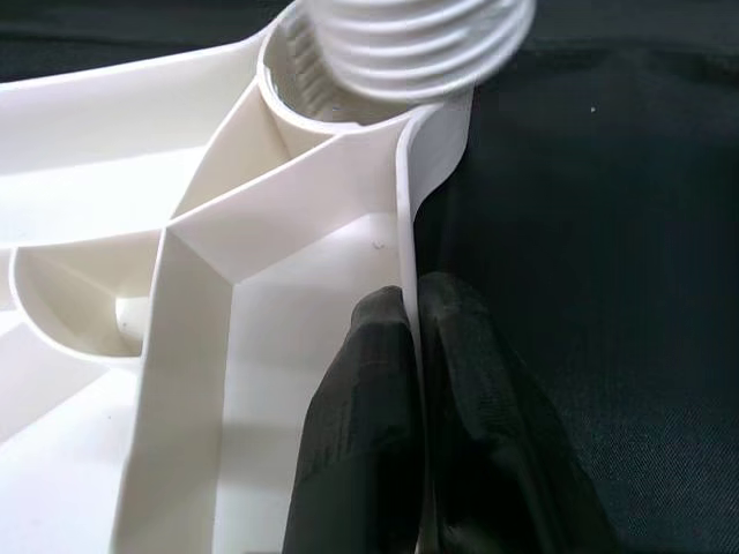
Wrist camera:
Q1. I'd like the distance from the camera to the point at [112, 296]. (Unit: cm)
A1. It's about 15.0 cm away.

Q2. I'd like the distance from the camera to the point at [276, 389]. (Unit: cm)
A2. It's about 12.8 cm away.

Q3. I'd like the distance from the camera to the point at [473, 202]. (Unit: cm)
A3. It's about 14.2 cm away.

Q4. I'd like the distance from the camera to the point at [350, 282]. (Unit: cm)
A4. It's about 13.5 cm away.

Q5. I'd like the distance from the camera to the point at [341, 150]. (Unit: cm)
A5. It's about 11.2 cm away.

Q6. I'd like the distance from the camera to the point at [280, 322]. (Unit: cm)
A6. It's about 13.6 cm away.

